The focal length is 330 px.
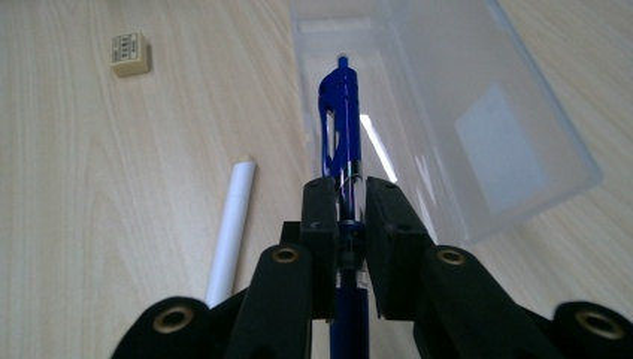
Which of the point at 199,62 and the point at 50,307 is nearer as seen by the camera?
the point at 50,307

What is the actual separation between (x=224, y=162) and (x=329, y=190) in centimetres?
13.7

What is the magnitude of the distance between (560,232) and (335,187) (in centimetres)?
17.1

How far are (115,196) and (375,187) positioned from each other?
17.4 centimetres

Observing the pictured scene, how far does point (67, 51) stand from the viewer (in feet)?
0.83

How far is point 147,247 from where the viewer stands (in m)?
0.18

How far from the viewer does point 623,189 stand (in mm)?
203

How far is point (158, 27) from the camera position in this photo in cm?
26.7

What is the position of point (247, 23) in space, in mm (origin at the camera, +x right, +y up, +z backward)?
(-58, 130, -270)

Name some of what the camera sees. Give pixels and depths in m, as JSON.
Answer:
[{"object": "blue pen", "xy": [341, 127], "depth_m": 0.101}]

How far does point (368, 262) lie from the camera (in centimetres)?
8.5

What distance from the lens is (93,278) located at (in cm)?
17.3

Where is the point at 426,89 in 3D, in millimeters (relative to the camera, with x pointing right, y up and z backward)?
(68, 56, -201)

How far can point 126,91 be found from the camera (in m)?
0.23

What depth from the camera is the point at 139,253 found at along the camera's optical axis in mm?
180

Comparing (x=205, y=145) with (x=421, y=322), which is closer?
(x=421, y=322)

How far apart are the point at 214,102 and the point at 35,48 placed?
0.16 metres

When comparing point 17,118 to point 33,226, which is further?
point 17,118
